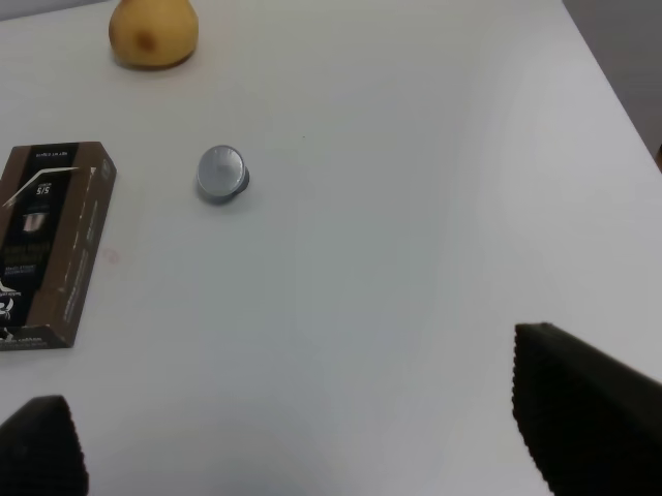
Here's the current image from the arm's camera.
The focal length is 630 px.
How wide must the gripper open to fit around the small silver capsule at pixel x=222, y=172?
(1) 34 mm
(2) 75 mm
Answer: 1
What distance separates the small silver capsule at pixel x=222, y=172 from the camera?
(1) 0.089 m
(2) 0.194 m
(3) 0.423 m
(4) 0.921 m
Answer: 3
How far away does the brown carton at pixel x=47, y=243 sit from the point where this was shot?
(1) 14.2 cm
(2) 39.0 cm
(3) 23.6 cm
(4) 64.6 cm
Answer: 2
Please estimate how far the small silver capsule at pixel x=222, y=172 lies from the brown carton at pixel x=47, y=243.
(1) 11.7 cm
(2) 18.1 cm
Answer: 1
